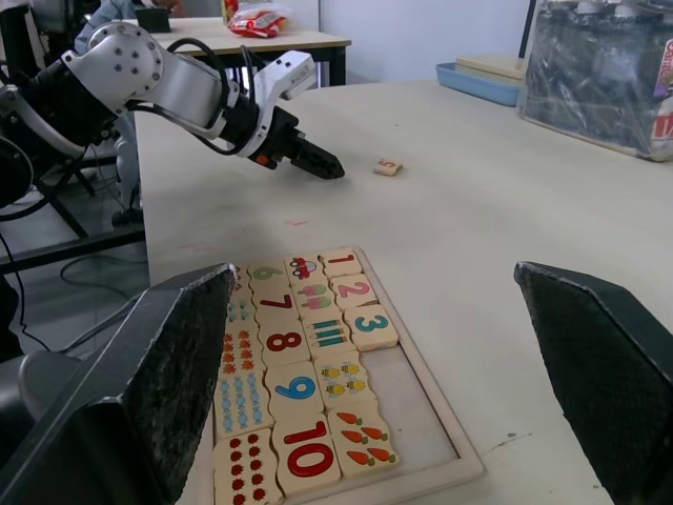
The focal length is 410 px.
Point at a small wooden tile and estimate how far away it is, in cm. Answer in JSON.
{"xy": [302, 441], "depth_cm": 19.7}
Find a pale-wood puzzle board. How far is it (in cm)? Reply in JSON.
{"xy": [416, 439], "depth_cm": 20.1}
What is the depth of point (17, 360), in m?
0.345
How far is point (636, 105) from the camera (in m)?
0.490
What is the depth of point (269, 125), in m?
0.404
